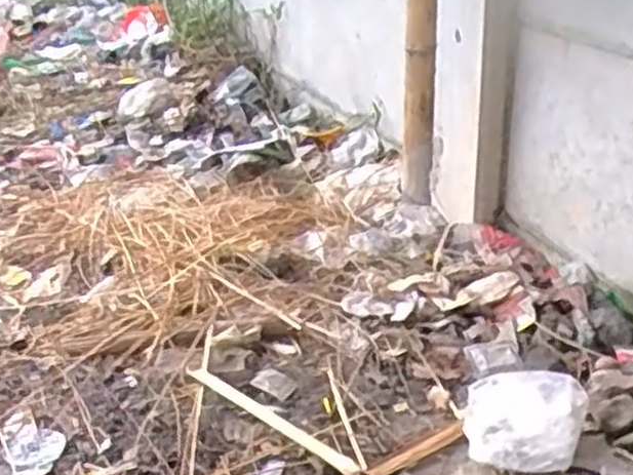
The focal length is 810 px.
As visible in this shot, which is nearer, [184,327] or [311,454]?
[311,454]

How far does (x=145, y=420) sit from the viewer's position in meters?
1.232

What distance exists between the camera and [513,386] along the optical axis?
1211mm

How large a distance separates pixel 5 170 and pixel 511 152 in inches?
48.22

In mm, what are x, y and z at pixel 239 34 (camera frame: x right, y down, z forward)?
(-263, -691, 2753)

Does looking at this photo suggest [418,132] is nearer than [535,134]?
No

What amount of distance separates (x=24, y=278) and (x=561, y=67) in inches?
41.88

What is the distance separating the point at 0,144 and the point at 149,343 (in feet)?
3.463

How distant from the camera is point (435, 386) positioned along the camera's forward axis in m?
1.303

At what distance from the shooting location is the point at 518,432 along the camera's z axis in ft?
3.751

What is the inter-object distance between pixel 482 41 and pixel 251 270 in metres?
0.620

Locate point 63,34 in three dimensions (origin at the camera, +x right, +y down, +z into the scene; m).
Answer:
(-0.870, -0.698, 2.720)

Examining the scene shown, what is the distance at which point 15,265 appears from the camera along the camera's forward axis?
1.603 meters

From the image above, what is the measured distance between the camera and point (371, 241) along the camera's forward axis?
1.679 meters

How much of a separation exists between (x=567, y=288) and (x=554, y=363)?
199 mm

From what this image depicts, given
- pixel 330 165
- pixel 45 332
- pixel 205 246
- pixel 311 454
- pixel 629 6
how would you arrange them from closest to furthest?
pixel 311 454 → pixel 629 6 → pixel 45 332 → pixel 205 246 → pixel 330 165

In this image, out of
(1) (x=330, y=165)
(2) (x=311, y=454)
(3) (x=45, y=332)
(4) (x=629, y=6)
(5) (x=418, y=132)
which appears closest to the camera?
(2) (x=311, y=454)

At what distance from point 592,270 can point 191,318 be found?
708 millimetres

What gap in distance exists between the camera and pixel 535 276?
1516 mm

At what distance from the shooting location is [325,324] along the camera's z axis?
1.429m

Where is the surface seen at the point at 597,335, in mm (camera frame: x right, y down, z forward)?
(446, 158, 1353)

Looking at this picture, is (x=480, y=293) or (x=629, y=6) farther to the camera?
(x=480, y=293)

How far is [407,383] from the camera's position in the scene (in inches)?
51.23
